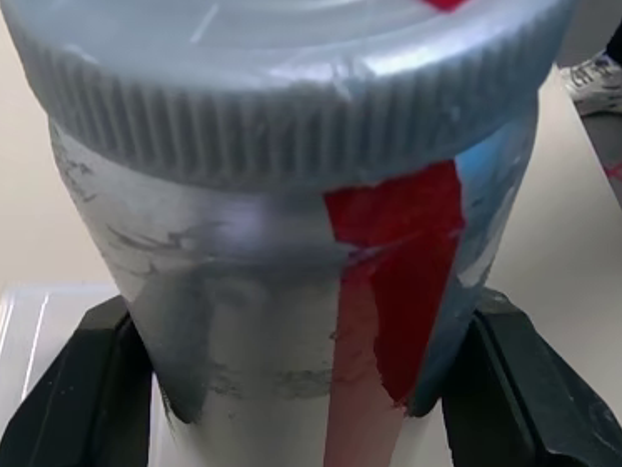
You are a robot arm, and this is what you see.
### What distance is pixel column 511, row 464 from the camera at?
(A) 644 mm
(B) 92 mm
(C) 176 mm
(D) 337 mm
B

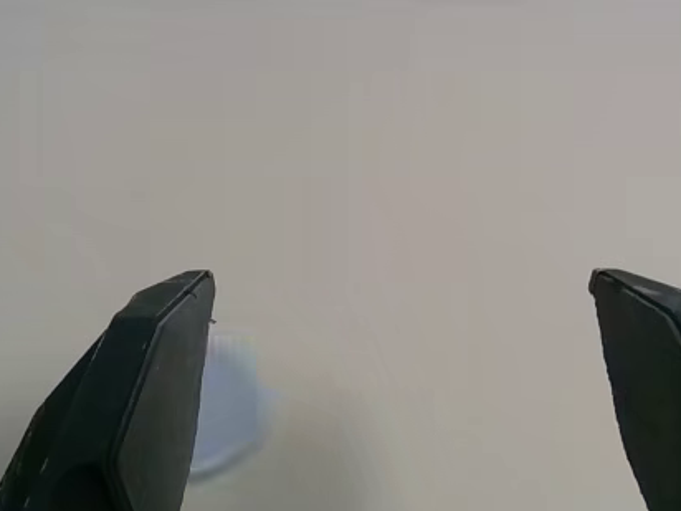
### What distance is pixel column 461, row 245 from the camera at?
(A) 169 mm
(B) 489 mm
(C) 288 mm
C

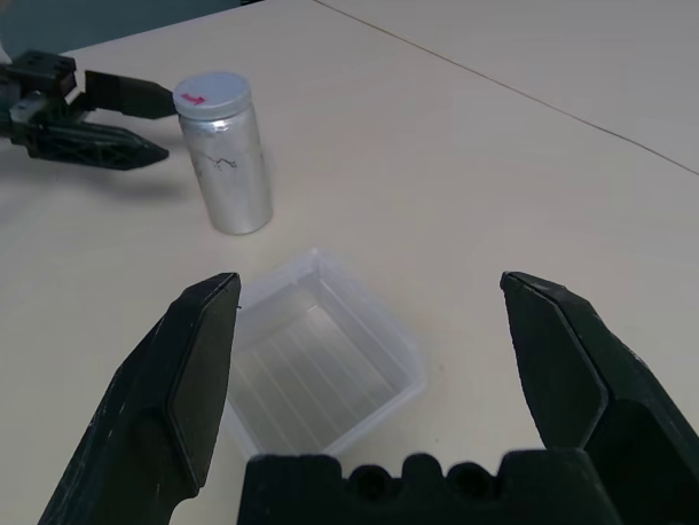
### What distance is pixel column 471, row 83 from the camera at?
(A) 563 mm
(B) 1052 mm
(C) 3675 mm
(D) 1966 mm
A

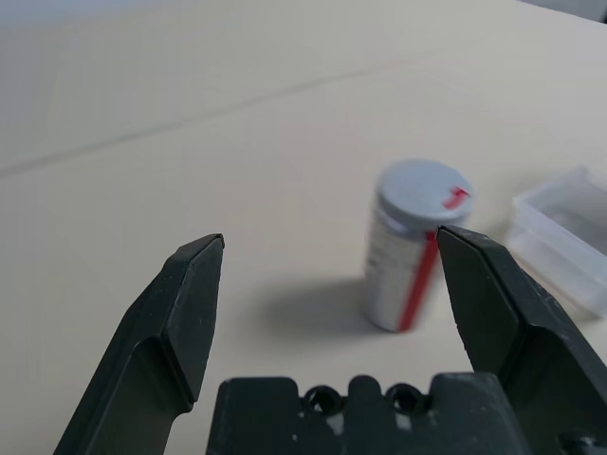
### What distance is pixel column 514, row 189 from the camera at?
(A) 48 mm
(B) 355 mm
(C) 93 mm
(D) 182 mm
B

